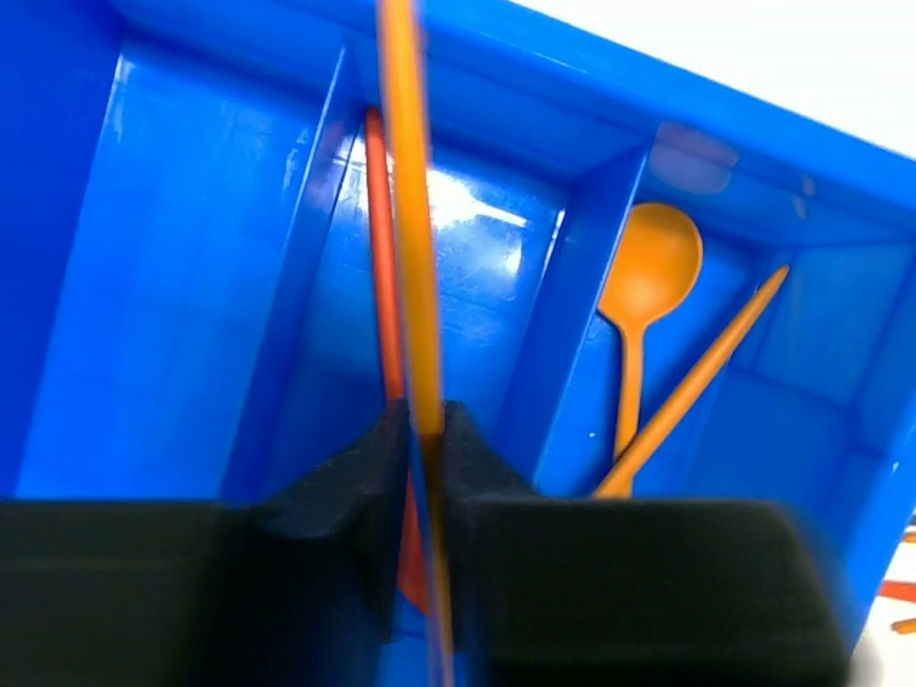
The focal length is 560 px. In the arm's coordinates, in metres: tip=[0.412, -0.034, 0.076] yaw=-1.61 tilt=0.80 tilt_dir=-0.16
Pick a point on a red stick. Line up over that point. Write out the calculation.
Red stick: pixel (375, 244)
Going straight down, the gripper lands at: (426, 412)
Error right in the picture ≈ -0.013 m
Error up in the picture ≈ 0.049 m
Picture right, in the arm's axes = (cos(yaw), sin(yaw)) = (cos(-1.61), sin(-1.61)) = (-0.039, -0.999)
Picture up, in the arm's axes = (-sin(yaw), cos(yaw)) = (0.999, -0.039)
Move = error right × picture right + error up × picture up = -0.013 × (-0.039, -0.999) + 0.049 × (0.999, -0.039) = (0.049, 0.011) m
Goal = tip + move = (0.412, -0.034) + (0.049, 0.011) = (0.461, -0.023) m
Distance to move = √(0.049² + 0.011²) = 0.050 m
Lined up before the move (within 0.02 m)? 0.050 ≥ 0.02, so no
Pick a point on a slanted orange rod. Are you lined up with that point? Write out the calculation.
Slanted orange rod: pixel (709, 364)
Going straight down, the gripper lands at: (426, 412)
Error right in the picture ≈ 0.106 m
Error up in the picture ≈ 0.006 m
Picture right, in the arm's axes = (cos(yaw), sin(yaw)) = (cos(-1.61), sin(-1.61)) = (-0.039, -0.999)
Picture up, in the arm's axes = (-sin(yaw), cos(yaw)) = (0.999, -0.039)
Move = error right × picture right + error up × picture up = 0.106 × (-0.039, -0.999) + 0.006 × (0.999, -0.039) = (0.002, -0.106) m
Goal = tip + move = (0.412, -0.034) + (0.002, -0.106) = (0.414, -0.140) m
Distance to move = √(0.002² + (-0.106)²) = 0.106 m
Lined up (within 0.02 m)? 0.106 ≥ 0.02, so no
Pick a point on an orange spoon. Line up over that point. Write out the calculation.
Orange spoon: pixel (647, 272)
Going straight down, the gripper lands at: (426, 412)
Error right in the picture ≈ 0.083 m
Error up in the picture ≈ 0.038 m
Picture right, in the arm's axes = (cos(yaw), sin(yaw)) = (cos(-1.61), sin(-1.61)) = (-0.039, -0.999)
Picture up, in the arm's axes = (-sin(yaw), cos(yaw)) = (0.999, -0.039)
Move = error right × picture right + error up × picture up = 0.083 × (-0.039, -0.999) + 0.038 × (0.999, -0.039) = (0.035, -0.084) m
Goal = tip + move = (0.412, -0.034) + (0.035, -0.084) = (0.447, -0.118) m
Distance to move = √(0.035² + (-0.084)²) = 0.091 m
Lined up before the move (within 0.02 m)? 0.091 ≥ 0.02, so no
